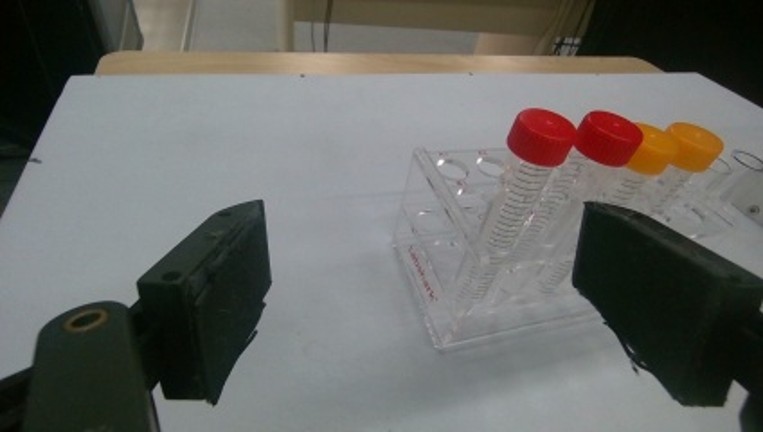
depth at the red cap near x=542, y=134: 0.13 m
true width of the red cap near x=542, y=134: 0.02 m
